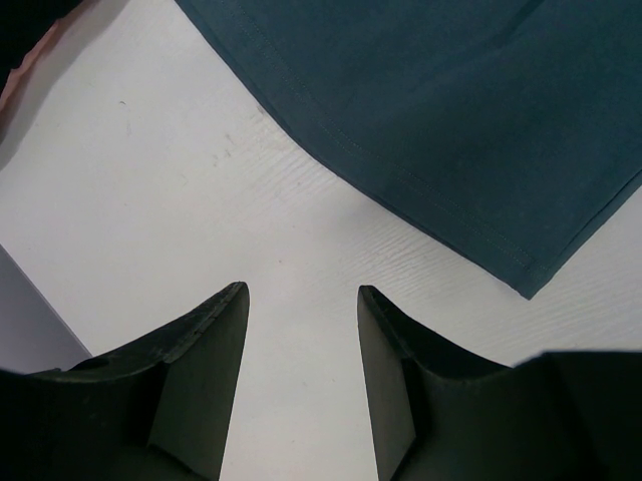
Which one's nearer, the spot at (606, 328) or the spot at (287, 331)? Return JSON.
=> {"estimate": "spot at (606, 328)"}
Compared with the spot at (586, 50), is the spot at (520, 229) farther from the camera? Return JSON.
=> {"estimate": true}
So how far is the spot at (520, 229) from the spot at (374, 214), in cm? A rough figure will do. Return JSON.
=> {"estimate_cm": 8}
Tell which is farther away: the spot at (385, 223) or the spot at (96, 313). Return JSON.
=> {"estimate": "spot at (96, 313)"}
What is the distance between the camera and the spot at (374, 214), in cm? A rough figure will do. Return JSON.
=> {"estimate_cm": 25}
